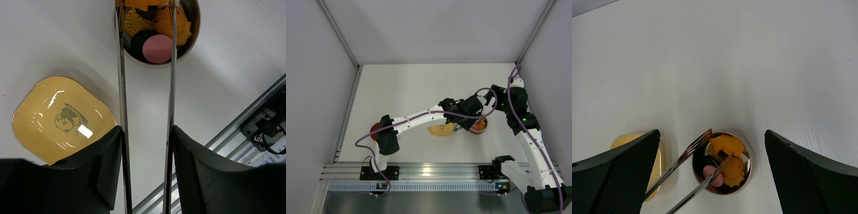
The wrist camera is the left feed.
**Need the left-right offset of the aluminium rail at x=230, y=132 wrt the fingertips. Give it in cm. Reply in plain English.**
About 15.6cm right, I think.

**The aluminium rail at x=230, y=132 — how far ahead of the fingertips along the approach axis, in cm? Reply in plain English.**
Estimated 9.1cm.

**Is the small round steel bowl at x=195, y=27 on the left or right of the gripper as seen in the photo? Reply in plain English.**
For the small round steel bowl at x=195, y=27, it's right.

